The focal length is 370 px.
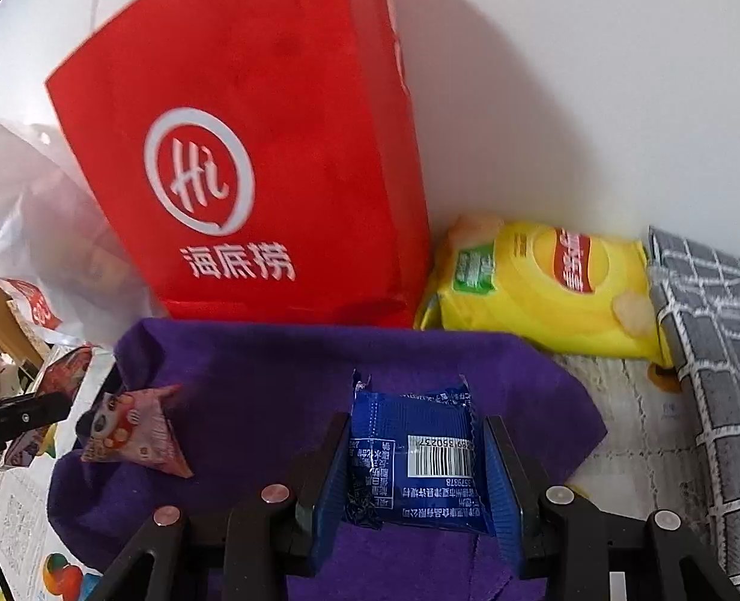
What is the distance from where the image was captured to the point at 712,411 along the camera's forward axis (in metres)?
0.127

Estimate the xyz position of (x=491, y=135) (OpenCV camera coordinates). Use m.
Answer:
(0.086, -0.125, 0.246)

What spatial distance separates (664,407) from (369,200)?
0.226 meters

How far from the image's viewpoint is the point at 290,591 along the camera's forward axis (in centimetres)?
15.3

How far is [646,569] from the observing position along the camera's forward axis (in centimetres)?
4.3

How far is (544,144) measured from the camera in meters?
0.239

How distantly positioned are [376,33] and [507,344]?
7.27 inches

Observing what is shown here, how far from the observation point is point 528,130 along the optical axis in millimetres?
235

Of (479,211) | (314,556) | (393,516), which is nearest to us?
(314,556)

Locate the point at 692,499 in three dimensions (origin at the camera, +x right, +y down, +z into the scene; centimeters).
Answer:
(19.0, 11.7, 13.3)

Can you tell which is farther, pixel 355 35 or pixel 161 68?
pixel 161 68

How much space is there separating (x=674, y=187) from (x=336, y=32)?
0.941 feet

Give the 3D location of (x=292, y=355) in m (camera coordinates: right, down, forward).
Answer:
(-0.056, 0.038, 0.261)

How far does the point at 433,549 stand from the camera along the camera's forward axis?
0.510 feet

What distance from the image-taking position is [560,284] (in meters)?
0.226

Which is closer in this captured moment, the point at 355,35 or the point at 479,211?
the point at 355,35

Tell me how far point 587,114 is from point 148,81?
0.284 metres

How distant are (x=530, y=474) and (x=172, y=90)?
0.222 meters

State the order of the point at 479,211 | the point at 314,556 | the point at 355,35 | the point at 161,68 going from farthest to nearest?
the point at 479,211 → the point at 161,68 → the point at 355,35 → the point at 314,556

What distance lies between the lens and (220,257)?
0.233 m

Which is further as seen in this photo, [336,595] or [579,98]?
[579,98]

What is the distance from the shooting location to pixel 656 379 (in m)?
0.196

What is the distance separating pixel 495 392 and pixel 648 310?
5.16 inches
